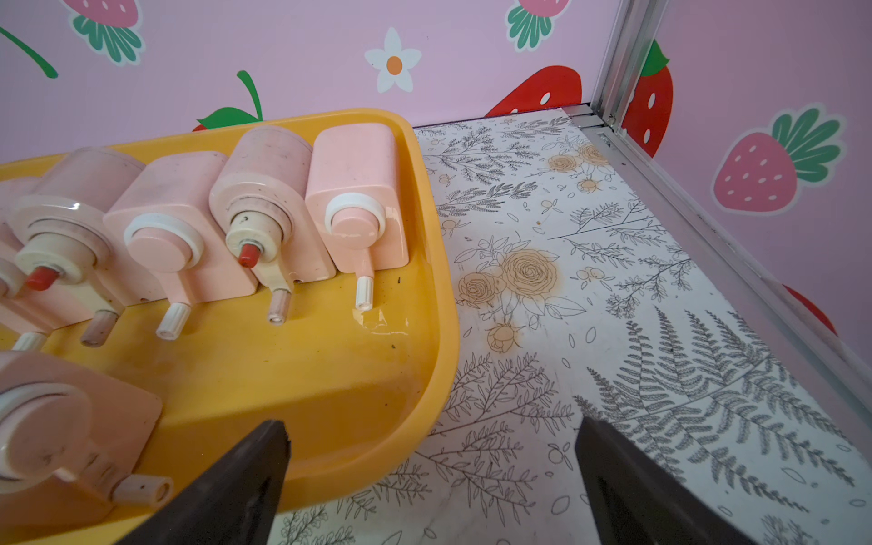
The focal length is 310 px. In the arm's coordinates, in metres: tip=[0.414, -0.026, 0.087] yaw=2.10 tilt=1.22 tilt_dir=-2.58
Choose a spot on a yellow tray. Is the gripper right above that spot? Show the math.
Yellow tray: pixel (346, 373)
Going straight down, the gripper lands at: (441, 489)
Gap right in the image ≈ -0.057 m
Gap up in the image ≈ 0.055 m
Image right, in the arm's axes = (cos(yaw), sin(yaw)) = (cos(2.10), sin(2.10)) = (-0.505, 0.863)
Image up, in the arm's axes = (-sin(yaw), cos(yaw)) = (-0.863, -0.505)
Move = gap right × image right + gap up × image up = -0.057 × (-0.505, 0.863) + 0.055 × (-0.863, -0.505) = (-0.019, -0.077) m
Target = tip + move = (0.414, -0.026) + (-0.019, -0.077) = (0.395, -0.103) m
Distance to move = √((-0.019)² + (-0.077)²) = 0.079 m
Lined up (within 0.02 m)? 0.079 ≥ 0.02, so no
